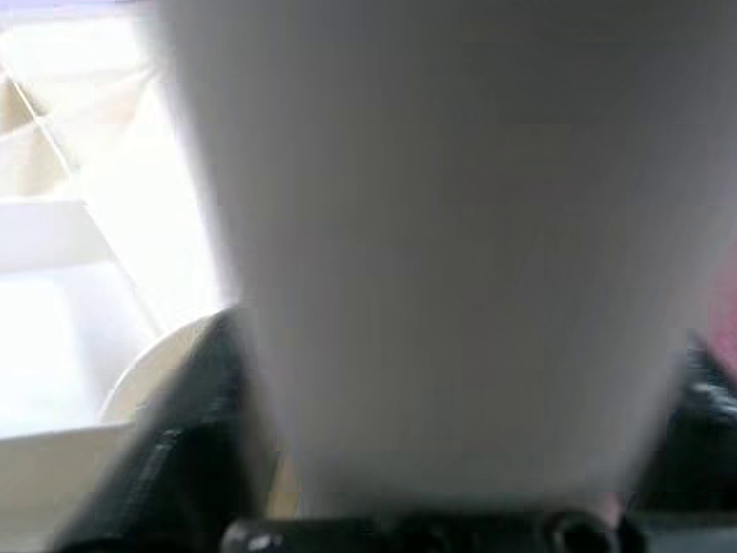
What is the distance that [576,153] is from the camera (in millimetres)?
46

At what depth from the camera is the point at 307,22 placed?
0.143ft

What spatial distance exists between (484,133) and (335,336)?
0.03 meters

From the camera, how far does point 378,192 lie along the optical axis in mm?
50

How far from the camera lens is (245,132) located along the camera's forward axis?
0.05 meters

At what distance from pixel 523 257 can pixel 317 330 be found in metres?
0.03

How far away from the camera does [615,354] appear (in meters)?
0.06

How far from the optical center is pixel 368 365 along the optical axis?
64 mm

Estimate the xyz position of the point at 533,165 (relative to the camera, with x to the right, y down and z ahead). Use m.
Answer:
(0.015, -0.010, 0.046)

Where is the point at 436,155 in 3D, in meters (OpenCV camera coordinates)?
(0.006, -0.011, 0.047)

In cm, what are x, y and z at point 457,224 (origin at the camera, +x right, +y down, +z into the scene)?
(0.9, -0.5, 5.0)

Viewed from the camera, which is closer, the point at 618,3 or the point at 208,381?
the point at 618,3

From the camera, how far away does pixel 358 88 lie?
0.04 m

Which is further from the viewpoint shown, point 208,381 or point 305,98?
point 208,381

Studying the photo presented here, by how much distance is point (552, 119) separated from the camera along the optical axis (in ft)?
0.14

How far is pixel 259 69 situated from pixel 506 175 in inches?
0.98

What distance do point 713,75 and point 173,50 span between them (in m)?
0.05

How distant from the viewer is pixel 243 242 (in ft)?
0.21

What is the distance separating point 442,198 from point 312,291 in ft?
0.07

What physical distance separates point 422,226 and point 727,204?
3.1 centimetres
